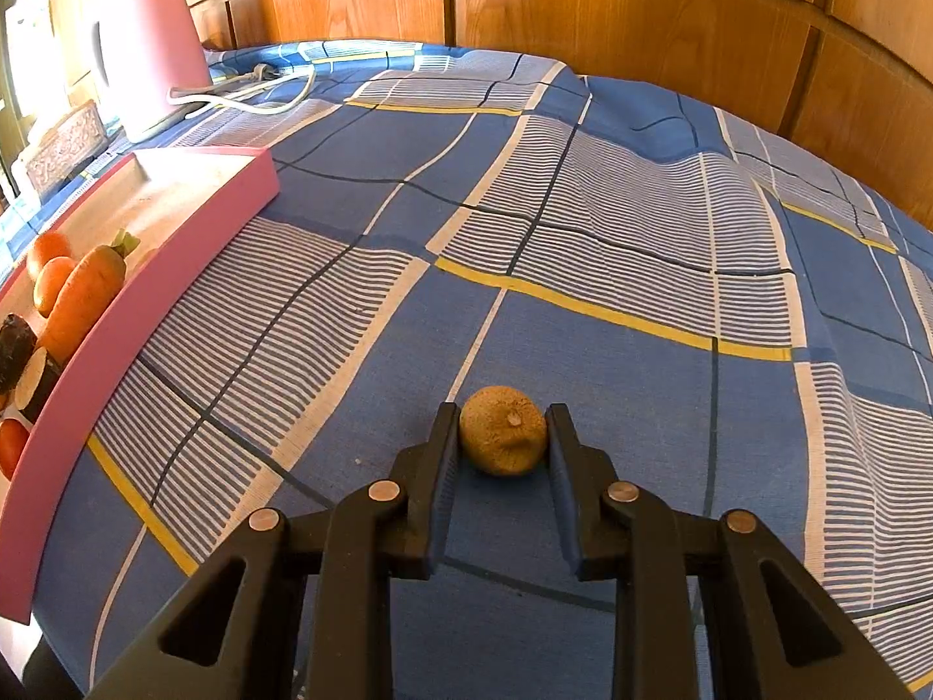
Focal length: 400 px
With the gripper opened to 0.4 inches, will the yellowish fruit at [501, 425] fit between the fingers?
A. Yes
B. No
B.
